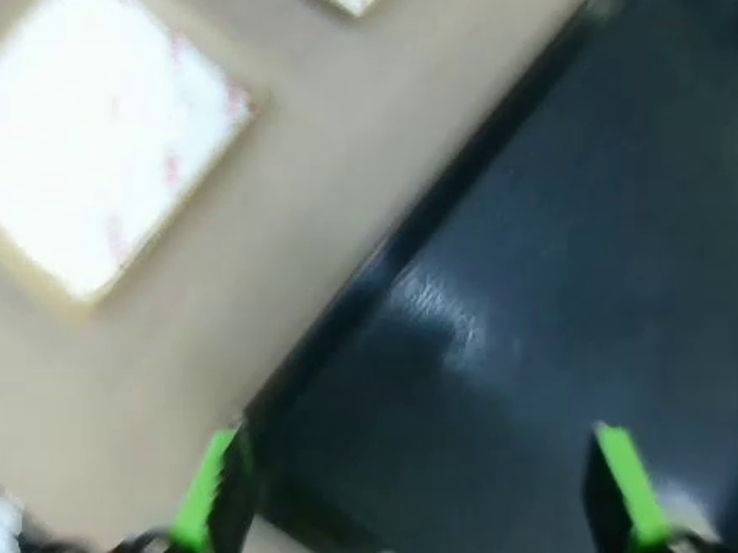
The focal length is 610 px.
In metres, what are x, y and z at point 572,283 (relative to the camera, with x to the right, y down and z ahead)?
(0.102, 0.003, 0.295)

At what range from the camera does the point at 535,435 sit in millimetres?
300

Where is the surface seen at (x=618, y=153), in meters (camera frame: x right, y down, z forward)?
(0.127, -0.064, 0.292)

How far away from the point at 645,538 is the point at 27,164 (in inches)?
12.07

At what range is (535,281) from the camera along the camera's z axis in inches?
11.57

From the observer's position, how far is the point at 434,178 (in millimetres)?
290

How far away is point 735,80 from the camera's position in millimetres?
294

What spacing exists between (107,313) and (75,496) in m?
0.105

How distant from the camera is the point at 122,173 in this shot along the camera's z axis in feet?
0.917

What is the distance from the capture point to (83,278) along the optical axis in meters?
0.279

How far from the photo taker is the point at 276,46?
284 mm

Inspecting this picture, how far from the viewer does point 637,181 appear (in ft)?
0.962

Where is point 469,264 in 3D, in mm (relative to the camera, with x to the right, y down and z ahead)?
(48, -6, 292)

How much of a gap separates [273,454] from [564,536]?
164mm

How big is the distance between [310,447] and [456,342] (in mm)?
89

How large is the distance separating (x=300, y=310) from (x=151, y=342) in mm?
77

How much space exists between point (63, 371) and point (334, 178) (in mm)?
171

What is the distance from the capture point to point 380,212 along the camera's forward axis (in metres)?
0.289
